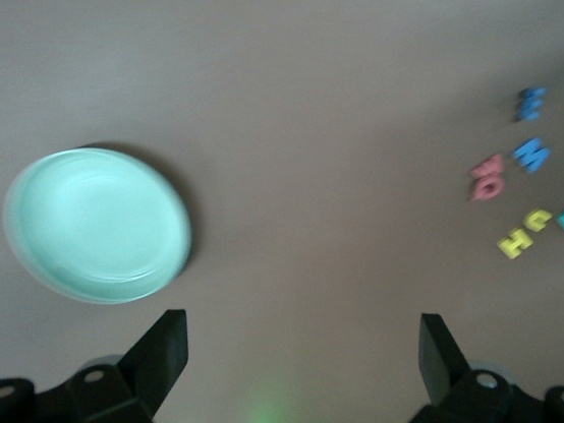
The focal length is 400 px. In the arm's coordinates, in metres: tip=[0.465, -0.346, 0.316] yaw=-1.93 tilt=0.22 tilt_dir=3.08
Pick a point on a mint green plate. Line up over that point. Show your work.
Mint green plate: pixel (98, 225)
Where the gripper would land: (301, 156)
Error right in the picture ≈ -0.252 m
Error up in the picture ≈ -0.077 m
Picture right, in the arm's axes = (cos(yaw), sin(yaw)) = (cos(-1.93), sin(-1.93)) = (-0.352, -0.936)
Picture up, in the arm's axes = (-sin(yaw), cos(yaw)) = (0.936, -0.352)
Move = error right × picture right + error up × picture up = -0.252 × (-0.352, -0.936) + (-0.077) × (0.936, -0.352) = (0.017, 0.263) m
Target = tip + move = (0.465, -0.346) + (0.017, 0.263) = (0.482, -0.083) m
Length of the move = √(0.017² + 0.263²) = 0.264 m
Lined up to begin with (within 0.02 m)? 0.264 ≥ 0.02, so no
